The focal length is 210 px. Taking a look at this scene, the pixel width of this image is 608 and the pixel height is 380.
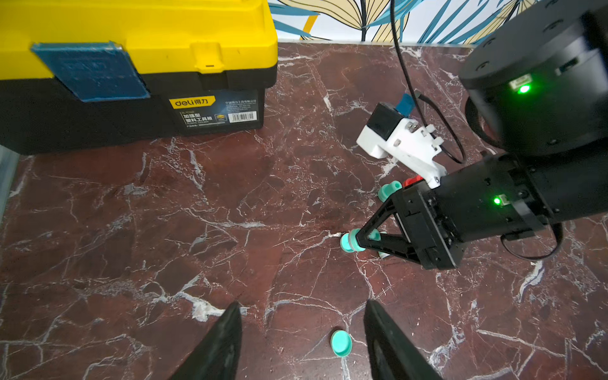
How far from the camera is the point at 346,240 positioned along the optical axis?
322 mm

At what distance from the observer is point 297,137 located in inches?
14.90

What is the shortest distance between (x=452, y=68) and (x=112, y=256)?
2.506 ft

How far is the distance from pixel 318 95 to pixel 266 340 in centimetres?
39.2

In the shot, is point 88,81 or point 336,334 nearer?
point 88,81

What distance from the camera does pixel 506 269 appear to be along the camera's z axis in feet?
1.170

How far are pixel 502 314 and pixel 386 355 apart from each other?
39.7 cm

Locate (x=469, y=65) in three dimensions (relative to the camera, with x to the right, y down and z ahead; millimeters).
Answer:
(103, -72, 132)

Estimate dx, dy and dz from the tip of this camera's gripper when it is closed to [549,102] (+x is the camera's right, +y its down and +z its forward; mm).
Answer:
(123, -91, 12)

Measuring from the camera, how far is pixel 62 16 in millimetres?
175

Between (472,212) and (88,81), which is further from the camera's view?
(88,81)

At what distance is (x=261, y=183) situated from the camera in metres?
0.336

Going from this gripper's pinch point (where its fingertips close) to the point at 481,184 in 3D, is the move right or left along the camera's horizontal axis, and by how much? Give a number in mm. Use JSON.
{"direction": "right", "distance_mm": 133}

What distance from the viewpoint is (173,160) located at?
32.5cm

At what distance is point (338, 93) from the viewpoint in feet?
1.429

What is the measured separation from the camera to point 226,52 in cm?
22.1

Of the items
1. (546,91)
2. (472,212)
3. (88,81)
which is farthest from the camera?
(88,81)

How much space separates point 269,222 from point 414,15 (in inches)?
22.87

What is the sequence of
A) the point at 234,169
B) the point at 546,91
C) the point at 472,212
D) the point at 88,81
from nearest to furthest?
the point at 546,91 → the point at 472,212 → the point at 88,81 → the point at 234,169

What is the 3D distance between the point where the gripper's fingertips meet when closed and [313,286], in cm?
21.4

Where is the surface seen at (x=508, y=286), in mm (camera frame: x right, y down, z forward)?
(332, 149, 345)

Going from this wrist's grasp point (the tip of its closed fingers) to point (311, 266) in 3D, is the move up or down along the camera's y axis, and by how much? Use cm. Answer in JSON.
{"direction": "down", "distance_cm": 5.2}

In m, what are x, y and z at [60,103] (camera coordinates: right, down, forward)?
(-0.260, -0.086, 0.227)

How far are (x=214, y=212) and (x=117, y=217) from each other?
121 mm

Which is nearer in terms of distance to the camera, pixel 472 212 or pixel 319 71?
pixel 472 212

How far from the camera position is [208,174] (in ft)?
1.071
